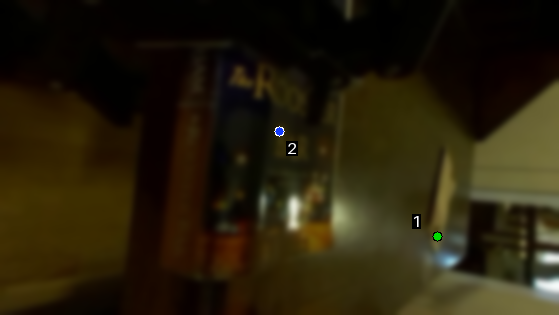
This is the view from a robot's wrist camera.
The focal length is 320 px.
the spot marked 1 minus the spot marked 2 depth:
42 cm
